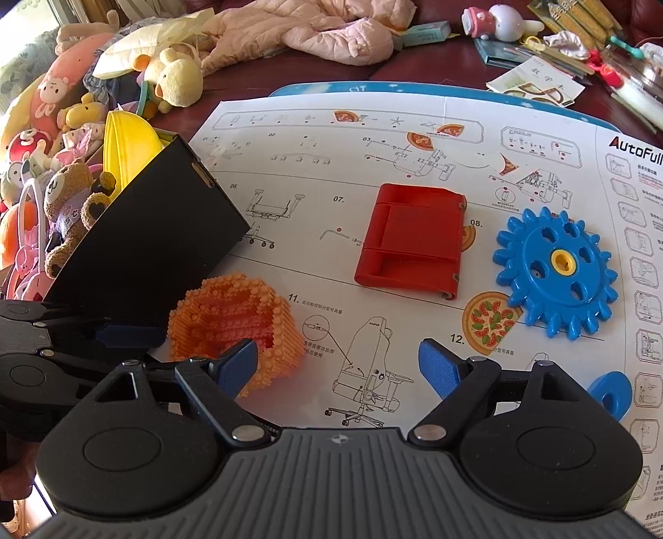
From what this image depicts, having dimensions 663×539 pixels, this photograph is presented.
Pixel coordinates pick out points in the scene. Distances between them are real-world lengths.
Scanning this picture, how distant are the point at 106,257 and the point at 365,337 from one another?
203 millimetres

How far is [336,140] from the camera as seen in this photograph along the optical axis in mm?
350

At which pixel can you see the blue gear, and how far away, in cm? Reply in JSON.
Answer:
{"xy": [555, 270], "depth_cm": 20.6}

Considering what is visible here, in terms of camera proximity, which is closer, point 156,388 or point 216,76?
point 156,388

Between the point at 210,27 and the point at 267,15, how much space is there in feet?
0.547

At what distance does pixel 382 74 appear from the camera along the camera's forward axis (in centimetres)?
53.6

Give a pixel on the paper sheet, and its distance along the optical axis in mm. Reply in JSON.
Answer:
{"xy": [289, 174], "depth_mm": 332}

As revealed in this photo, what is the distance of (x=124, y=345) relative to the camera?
17.7cm

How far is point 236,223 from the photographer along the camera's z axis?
265 millimetres

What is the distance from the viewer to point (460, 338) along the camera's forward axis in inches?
8.30

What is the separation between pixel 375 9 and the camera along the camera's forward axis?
619mm

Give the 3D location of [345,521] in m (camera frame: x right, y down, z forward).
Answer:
(0.001, 0.038, 0.035)

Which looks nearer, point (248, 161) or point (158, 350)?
point (158, 350)

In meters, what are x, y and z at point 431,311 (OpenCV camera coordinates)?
(0.069, 0.032, 0.226)

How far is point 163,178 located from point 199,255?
0.256 feet

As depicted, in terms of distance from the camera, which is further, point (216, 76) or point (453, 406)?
point (216, 76)

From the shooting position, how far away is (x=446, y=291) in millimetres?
218

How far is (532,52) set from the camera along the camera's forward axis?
1.430 ft

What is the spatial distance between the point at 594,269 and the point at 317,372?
0.242 m
